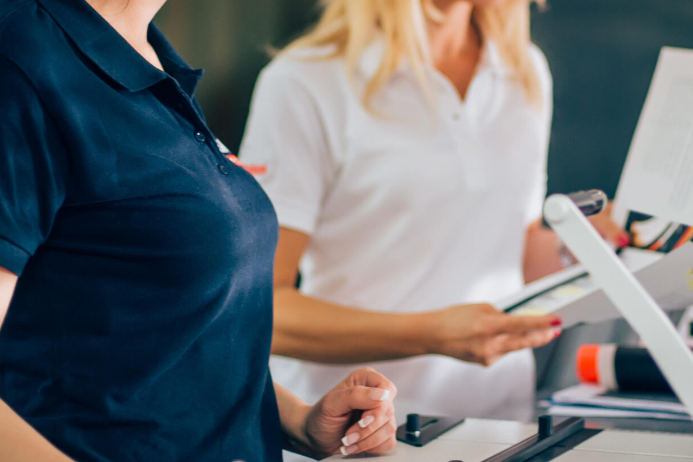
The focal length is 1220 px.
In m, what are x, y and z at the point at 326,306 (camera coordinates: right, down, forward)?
(-0.03, 0.11, 1.76)

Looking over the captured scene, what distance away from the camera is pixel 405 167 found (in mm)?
1858

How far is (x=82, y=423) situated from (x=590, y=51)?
4.61 meters

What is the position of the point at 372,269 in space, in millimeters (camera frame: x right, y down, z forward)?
(41, 59, 1895)

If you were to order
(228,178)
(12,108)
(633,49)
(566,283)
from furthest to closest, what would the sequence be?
(633,49) > (566,283) > (228,178) > (12,108)

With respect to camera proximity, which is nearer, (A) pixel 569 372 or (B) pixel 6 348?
(B) pixel 6 348

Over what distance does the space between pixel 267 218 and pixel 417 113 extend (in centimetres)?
76

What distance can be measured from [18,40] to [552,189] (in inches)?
184

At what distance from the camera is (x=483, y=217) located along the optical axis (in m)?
1.93

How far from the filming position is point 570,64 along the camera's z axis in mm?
5388

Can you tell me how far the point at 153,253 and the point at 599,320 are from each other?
58 centimetres

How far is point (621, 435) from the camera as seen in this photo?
1.22 meters

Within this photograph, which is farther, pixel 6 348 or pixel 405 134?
pixel 405 134

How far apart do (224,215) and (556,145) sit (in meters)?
4.42

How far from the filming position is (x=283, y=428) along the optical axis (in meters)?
1.29

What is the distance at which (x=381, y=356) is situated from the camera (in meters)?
1.70

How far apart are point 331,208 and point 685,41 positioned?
12.6ft

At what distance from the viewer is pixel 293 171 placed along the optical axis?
1.80 metres

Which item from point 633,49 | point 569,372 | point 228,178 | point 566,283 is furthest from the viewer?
point 633,49

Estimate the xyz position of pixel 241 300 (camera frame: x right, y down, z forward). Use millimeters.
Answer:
(-96, 63, 1138)

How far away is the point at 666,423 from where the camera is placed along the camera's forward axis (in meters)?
1.46

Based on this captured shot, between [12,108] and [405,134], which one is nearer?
[12,108]

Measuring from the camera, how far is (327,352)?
5.73ft
